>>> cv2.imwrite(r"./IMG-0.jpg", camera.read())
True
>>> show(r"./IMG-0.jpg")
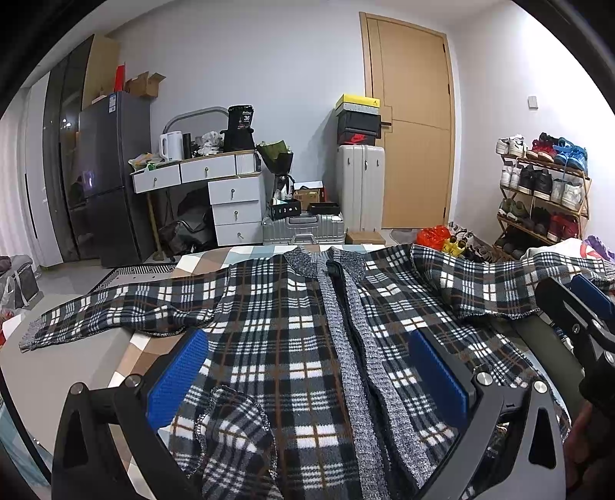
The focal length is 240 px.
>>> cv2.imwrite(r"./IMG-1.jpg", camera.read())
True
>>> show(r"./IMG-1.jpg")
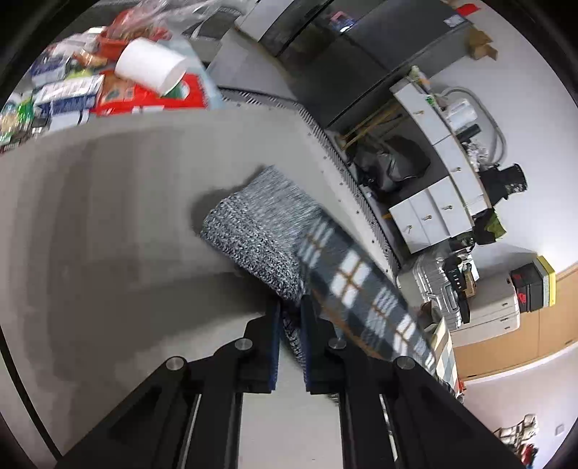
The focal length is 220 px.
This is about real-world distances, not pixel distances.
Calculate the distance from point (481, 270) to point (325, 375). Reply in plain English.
I'd say 184.1 centimeters.
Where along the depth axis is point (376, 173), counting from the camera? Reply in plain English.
Around 124.4 centimeters.
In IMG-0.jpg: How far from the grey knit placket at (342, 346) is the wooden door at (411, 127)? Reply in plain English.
Straight line: 190.4 centimeters.
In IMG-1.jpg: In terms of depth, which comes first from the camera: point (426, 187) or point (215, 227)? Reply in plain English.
Point (215, 227) is closer.
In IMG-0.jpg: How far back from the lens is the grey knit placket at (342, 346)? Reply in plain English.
About 29.6 centimeters from the camera.
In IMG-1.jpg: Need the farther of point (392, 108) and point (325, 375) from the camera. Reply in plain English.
Point (392, 108), by depth.
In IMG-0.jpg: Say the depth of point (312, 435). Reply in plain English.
It's about 19.1 centimeters away.
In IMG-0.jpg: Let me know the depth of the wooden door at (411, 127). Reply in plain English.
The wooden door at (411, 127) sits about 155.1 centimeters away.
